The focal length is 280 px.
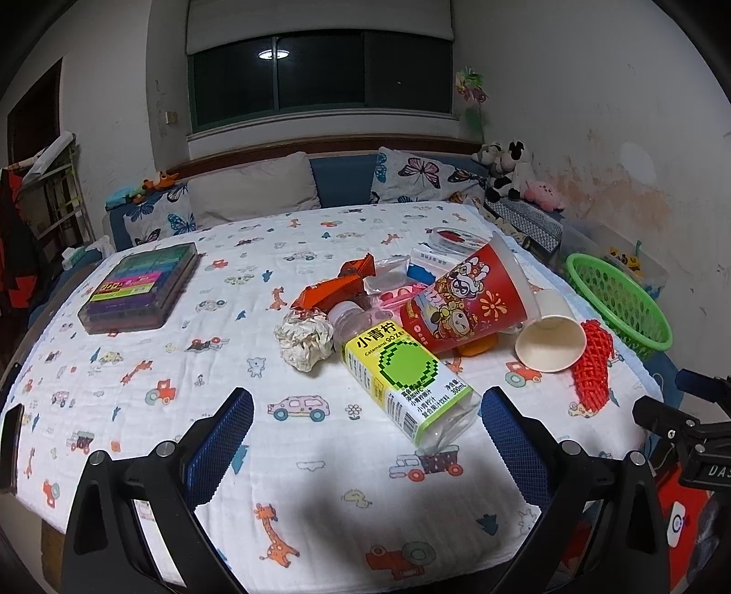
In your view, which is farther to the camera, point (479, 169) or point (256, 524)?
point (479, 169)

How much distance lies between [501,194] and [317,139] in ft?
3.648

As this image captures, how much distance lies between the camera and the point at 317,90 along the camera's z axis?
159.4cm

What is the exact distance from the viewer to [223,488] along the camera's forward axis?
166mm

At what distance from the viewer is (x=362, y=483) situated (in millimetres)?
178

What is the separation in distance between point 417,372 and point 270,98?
223.4cm

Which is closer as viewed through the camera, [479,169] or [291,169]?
[291,169]

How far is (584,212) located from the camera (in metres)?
0.947

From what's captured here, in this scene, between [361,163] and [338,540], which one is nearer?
[338,540]

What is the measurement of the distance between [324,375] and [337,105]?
7.023 ft

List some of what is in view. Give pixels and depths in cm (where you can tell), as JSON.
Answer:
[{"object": "crumpled paper ball", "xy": [305, 337], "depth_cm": 23.7}, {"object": "table", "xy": [137, 411], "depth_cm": 20.9}, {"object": "red foam net", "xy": [593, 361]}, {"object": "flat box", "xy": [140, 286], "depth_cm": 32.8}, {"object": "white paper cup", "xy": [551, 338], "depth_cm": 24.8}, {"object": "clear bottle", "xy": [400, 370]}]

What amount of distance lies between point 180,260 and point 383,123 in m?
1.907

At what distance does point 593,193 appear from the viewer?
0.860 m

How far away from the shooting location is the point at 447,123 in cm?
178.5

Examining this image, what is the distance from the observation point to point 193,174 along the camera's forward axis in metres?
1.301

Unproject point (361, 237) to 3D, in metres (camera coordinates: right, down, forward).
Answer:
(-0.005, -0.135, 0.508)

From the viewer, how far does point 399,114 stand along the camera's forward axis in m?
1.709

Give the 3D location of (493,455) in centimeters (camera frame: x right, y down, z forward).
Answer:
(10.4, 11.6, 18.8)
